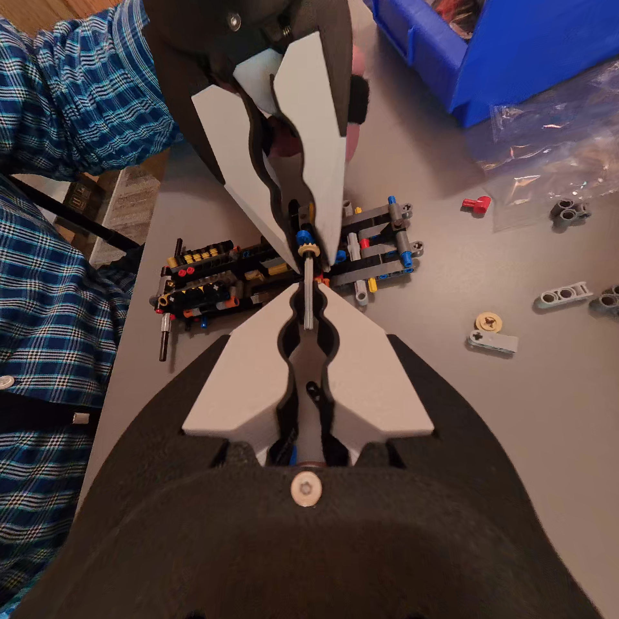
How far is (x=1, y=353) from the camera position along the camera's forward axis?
19.0 cm

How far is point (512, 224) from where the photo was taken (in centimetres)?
16.4

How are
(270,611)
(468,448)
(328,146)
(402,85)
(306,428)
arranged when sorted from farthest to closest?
1. (402,85)
2. (306,428)
3. (328,146)
4. (468,448)
5. (270,611)

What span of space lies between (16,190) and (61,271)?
0.092 m

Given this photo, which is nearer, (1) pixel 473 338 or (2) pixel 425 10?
(1) pixel 473 338

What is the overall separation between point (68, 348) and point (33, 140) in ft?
0.677

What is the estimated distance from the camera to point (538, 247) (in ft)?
0.510

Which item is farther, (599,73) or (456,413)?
(599,73)

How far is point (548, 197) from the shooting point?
6.09 inches

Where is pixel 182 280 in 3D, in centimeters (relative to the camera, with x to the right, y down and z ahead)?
(-10.1, -2.3, 20.6)

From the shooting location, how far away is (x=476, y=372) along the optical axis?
0.482 ft

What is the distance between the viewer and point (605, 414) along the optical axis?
4.89 inches

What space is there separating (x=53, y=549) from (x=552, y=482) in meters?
0.342

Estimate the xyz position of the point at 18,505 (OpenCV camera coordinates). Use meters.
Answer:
(-0.203, 0.137, 0.181)

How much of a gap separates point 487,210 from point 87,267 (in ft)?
1.143

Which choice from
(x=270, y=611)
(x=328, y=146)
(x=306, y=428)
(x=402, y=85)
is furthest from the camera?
(x=402, y=85)

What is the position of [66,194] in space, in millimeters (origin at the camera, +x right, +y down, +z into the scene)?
(-1470, -693, 1569)

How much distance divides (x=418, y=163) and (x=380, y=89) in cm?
9.7

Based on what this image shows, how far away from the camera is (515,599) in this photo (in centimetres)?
3.8

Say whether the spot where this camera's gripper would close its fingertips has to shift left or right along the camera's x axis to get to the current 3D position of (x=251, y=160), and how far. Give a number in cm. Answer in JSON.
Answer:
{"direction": "left", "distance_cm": 3.0}

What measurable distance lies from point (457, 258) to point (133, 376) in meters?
0.275

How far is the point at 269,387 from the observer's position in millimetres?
74

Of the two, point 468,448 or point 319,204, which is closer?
point 468,448

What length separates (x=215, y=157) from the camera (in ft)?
0.445

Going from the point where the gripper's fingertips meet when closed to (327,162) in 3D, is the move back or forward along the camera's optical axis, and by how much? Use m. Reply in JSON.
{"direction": "back", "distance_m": 0.024}

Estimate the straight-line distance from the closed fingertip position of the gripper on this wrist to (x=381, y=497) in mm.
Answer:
116

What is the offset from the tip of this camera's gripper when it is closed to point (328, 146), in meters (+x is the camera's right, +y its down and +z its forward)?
(0.009, -0.064, -0.026)
